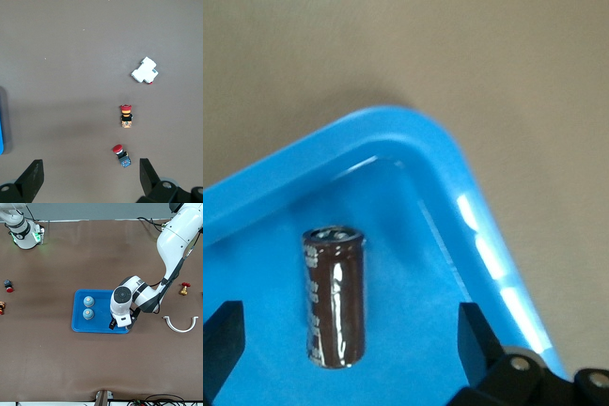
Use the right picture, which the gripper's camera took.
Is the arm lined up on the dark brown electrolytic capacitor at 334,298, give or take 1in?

Yes.

